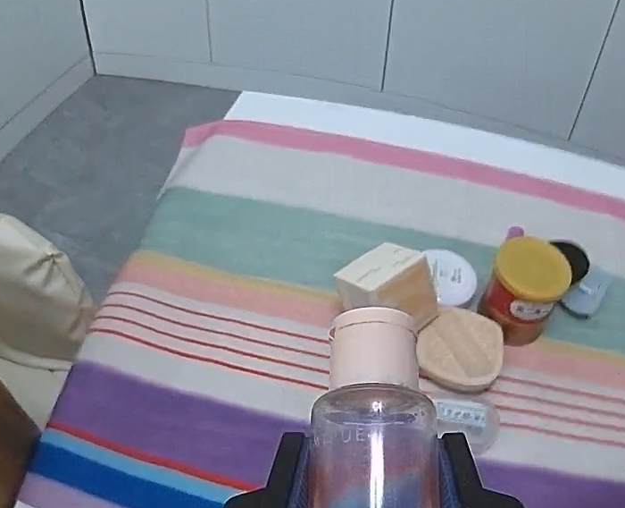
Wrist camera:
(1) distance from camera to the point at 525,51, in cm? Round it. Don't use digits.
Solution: One hundred ten centimetres
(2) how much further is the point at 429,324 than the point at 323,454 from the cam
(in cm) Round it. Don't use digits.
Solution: Twenty-seven centimetres
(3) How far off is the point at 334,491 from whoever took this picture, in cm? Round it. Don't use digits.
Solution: Eleven centimetres
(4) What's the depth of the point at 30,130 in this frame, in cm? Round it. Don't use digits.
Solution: One hundred thirty-eight centimetres
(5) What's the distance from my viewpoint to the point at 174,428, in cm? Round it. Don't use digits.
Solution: Thirty-four centimetres
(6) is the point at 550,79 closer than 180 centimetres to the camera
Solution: Yes
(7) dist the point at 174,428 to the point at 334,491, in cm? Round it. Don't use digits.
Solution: Twenty-six centimetres
